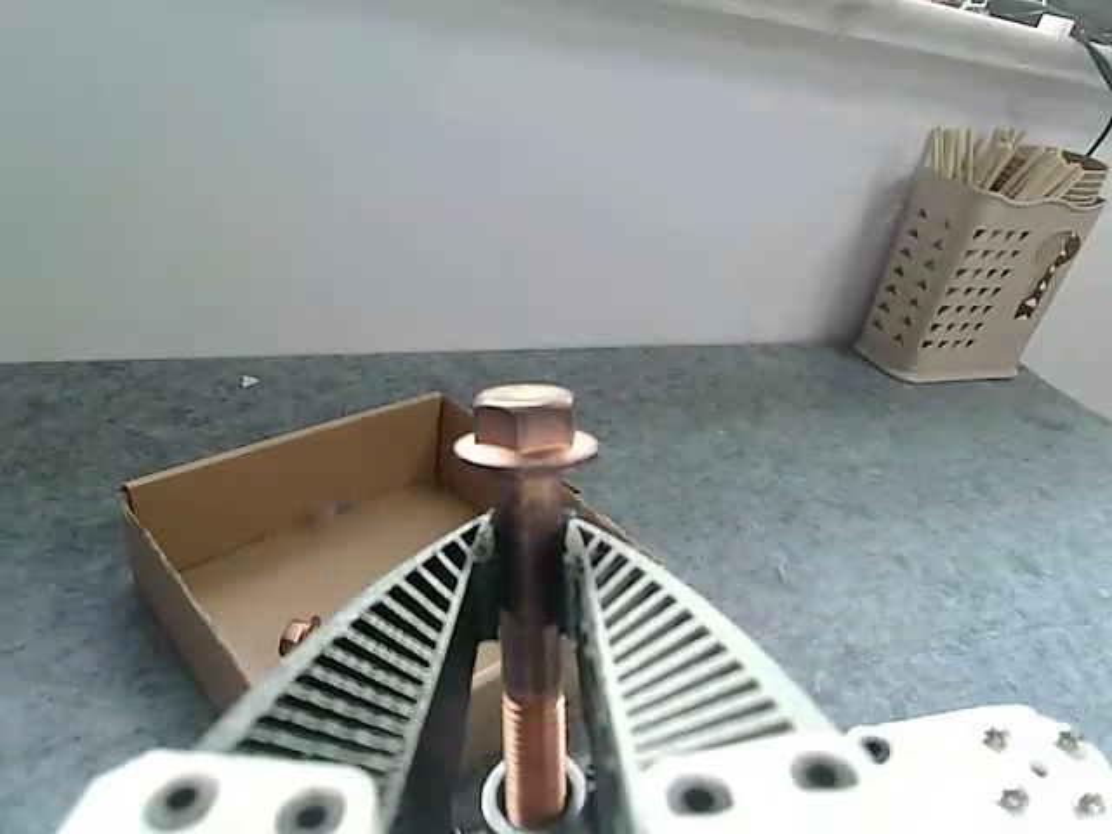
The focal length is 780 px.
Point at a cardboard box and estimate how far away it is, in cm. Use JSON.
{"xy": [271, 530], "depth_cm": 35.9}
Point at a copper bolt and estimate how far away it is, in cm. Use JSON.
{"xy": [527, 438], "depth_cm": 11.2}
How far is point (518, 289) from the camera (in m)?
0.537
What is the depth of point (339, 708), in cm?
8.9
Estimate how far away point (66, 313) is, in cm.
43.8
